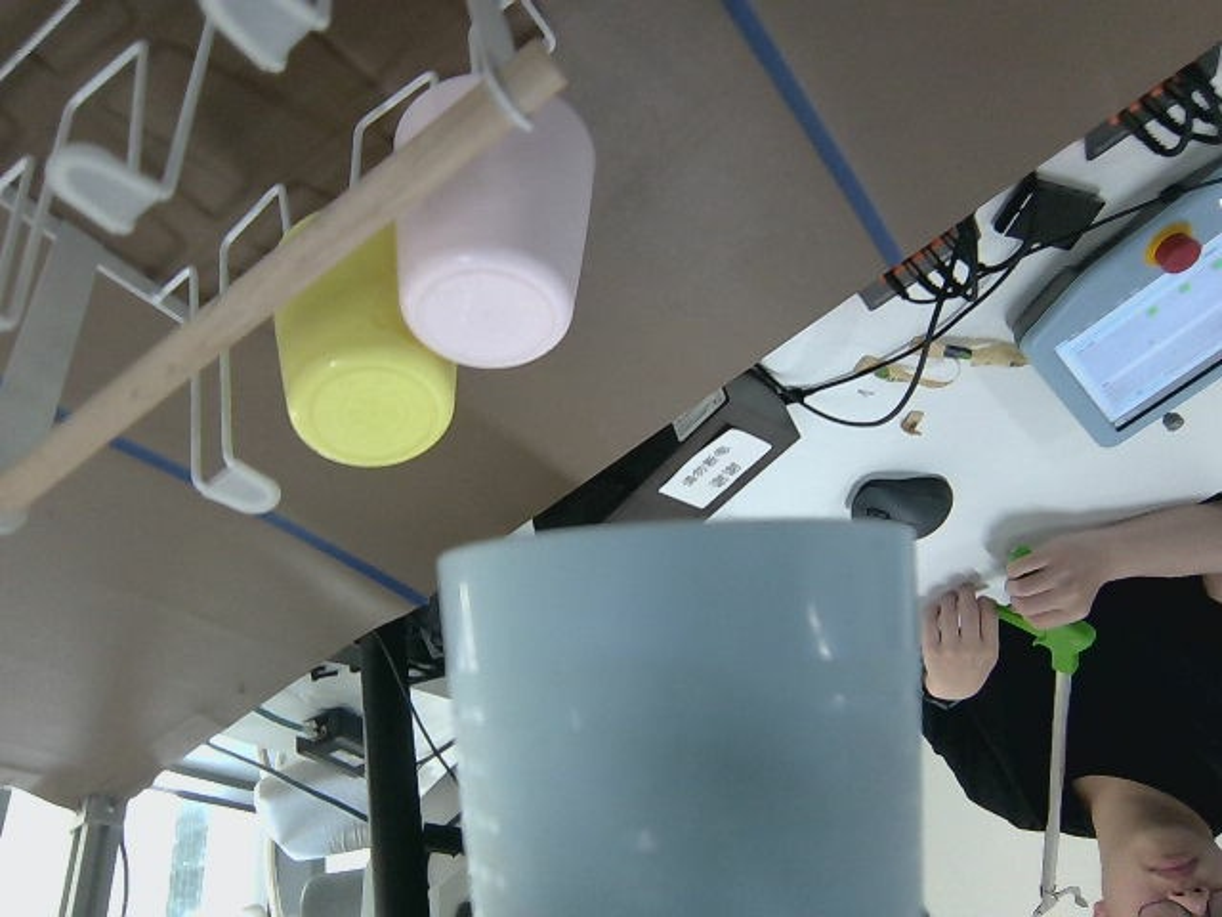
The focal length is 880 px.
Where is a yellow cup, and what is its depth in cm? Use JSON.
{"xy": [367, 390], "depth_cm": 30.1}
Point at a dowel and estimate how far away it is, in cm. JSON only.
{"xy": [472, 123], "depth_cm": 22.6}
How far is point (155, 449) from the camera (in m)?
0.503
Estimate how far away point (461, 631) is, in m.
0.104
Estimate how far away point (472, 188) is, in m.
0.278
